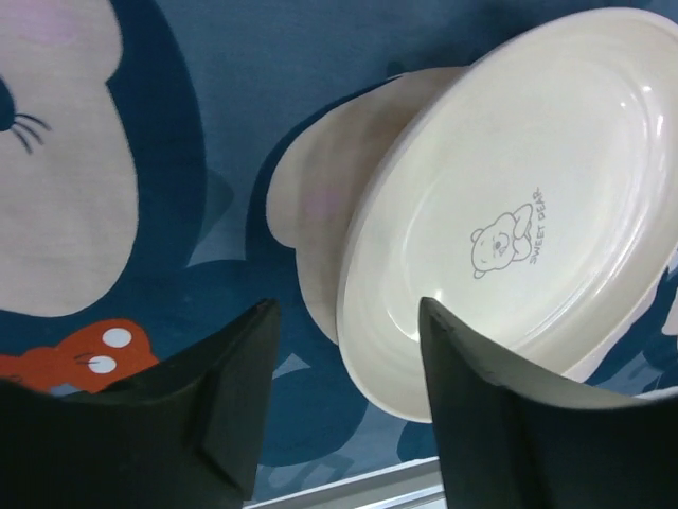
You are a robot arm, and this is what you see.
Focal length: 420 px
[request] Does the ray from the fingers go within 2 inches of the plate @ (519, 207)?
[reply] nope
